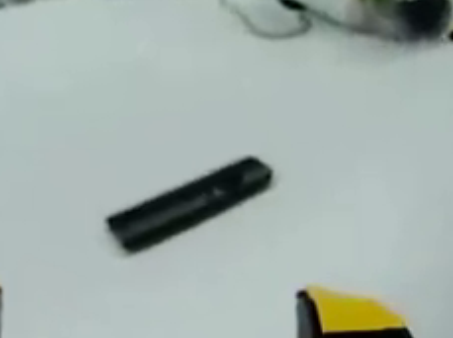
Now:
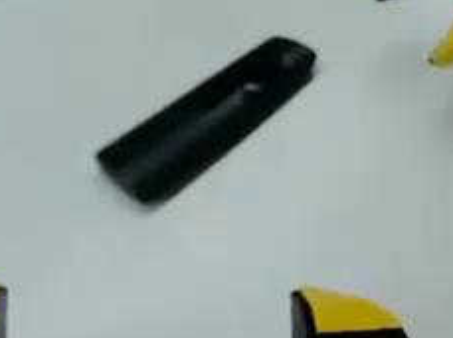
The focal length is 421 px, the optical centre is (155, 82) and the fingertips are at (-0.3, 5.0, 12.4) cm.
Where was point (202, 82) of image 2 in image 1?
[189, 182]
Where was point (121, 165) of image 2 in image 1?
[125, 228]
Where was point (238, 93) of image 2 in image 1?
[208, 194]
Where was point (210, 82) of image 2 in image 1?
[194, 183]
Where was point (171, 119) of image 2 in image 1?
[163, 202]
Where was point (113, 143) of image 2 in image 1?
[118, 213]
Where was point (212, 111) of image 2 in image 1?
[190, 202]
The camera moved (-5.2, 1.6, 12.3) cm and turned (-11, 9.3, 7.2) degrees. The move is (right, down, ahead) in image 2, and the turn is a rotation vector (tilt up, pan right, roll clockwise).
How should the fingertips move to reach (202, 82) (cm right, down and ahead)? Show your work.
Match in image 1: (189, 182)
Lens distortion: small
Corrected for the turn = (189, 182) rotated by (11, -9.3, -7.2) degrees = (127, 99)
Parallax in x = 127 - 202 = -75 px
Pixels from centre = 127 - 155 = -28 px
Depth = (focal length * move right - pixels from centre * move ahead) / parallax = (421 * (-5.2) - (-28) * 12.3) / (-75) = (-2189.2 - (-344.4)) / (-75) = -1844.8 / (-75) = 24.6 cm
Right of the camera = (x - centre x) * depth / focal length = (202 - 155) * 24.6 / 421 = 2.7 cm
Down from the camera = (y - centre y) * depth / focal length = (82 - 82) * 24.6 / 421 = 0.0 cm
Offset = (right, down, depth) - fingertips = (2.7, 0.0, 24.6) - (-0.3, 5.0, 12.4) = (3.0, -5.0, 12.2) cm
Between the fingers? no
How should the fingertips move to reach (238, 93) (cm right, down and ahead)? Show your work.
Match in image 1: (208, 194)
Lens distortion: small
Corrected for the turn = (208, 194) rotated by (11, -9.3, -7.2) degrees = (147, 107)
Parallax in x = 147 - 238 = -91 px
Pixels from centre = 147 - 155 = -8 px
Depth = (focal length * move right - pixels from centre * move ahead) / parallax = (421 * (-5.2) - (-8) * 12.3) / (-91) = (-2189.2 - (-98.4)) / (-91) = -2090.8 / (-91) = 23.0 cm
Right of the camera = (x - centre x) * depth / focal length = (238 - 155) * 23.0 / 421 = 4.5 cm
Down from the camera = (y - centre y) * depth / focal length = (93 - 82) * 23.0 / 421 = 0.6 cm
Offset = (right, down, depth) - fingertips = (4.5, 0.6, 23.0) - (-0.3, 5.0, 12.4) = (4.8, -4.4, 10.6) cm
Between the fingers? no
